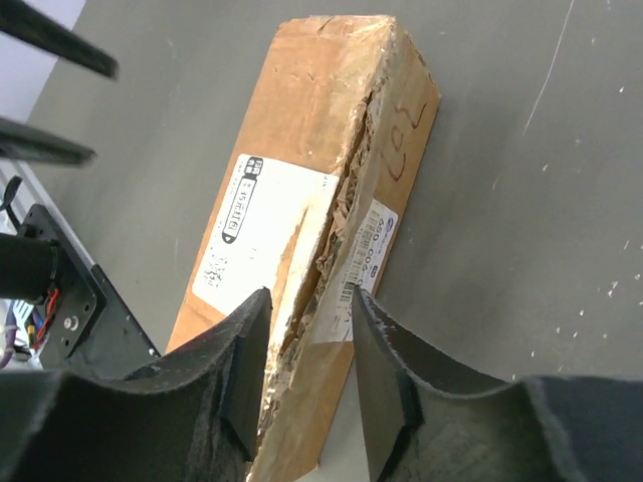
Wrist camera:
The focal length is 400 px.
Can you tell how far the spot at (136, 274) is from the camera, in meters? Close to 0.350 m.
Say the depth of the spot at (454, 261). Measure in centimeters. About 21.2 cm from the camera.
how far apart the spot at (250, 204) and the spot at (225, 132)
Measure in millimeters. My estimate is 160 mm.
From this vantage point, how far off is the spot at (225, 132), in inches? Around 12.8 in.
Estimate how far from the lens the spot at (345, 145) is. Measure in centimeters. The depth is 17.3 cm.
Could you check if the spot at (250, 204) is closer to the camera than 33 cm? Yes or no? yes
